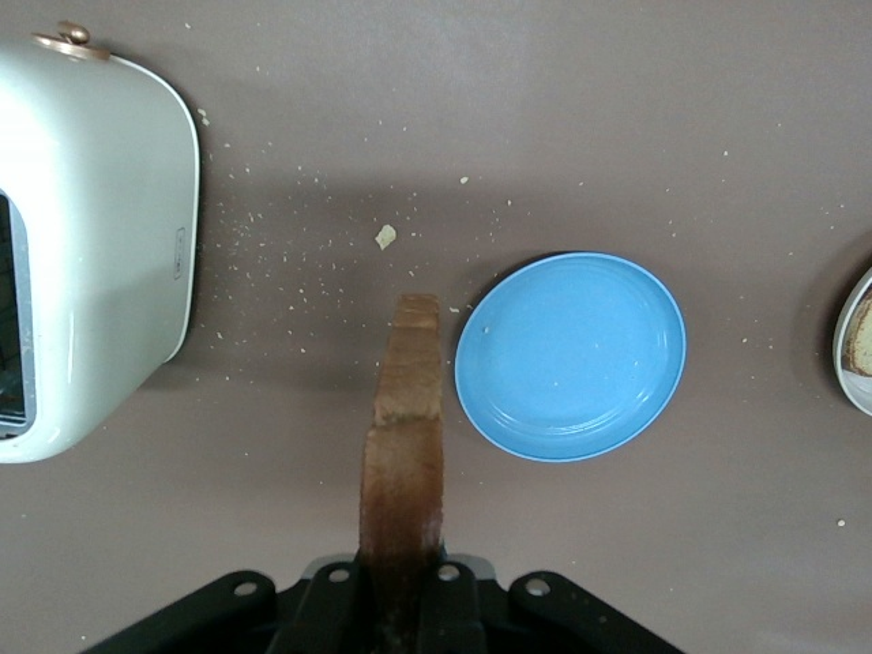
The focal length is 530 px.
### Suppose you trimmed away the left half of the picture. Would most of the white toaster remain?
No.

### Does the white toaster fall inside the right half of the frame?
No.

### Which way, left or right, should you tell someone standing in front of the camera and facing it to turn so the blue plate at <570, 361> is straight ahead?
Left.

